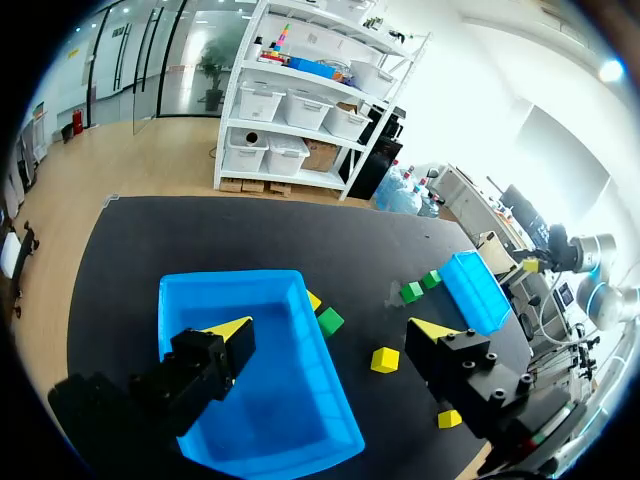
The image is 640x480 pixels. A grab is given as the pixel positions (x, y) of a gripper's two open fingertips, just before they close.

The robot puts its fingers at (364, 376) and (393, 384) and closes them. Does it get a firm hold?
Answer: No

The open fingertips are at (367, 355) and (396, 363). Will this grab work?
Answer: Yes

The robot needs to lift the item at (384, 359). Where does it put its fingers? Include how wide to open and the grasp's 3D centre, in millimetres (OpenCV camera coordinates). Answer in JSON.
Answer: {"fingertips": [[375, 375], [383, 346]], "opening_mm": 53, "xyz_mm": [75, 175, 276]}

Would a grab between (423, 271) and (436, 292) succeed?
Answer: Yes

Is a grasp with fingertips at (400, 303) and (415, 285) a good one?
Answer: Yes

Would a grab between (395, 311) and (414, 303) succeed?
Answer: No

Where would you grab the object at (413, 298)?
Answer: [[397, 280], [420, 308]]

